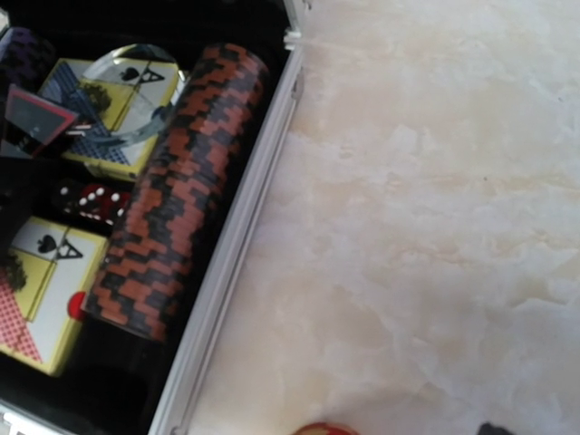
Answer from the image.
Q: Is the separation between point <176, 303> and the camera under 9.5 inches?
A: yes
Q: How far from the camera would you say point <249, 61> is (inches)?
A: 8.4 inches
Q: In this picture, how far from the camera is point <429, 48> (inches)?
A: 10.1 inches
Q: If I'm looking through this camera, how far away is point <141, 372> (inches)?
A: 7.2 inches
